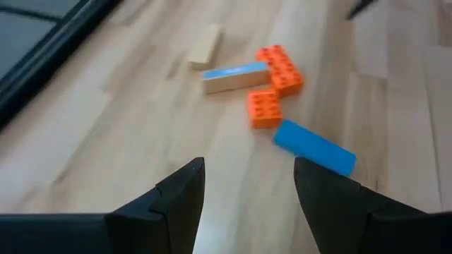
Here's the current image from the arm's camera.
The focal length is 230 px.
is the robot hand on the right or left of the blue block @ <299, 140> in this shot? left
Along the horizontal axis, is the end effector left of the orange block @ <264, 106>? yes
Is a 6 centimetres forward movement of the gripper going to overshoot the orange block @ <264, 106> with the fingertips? no
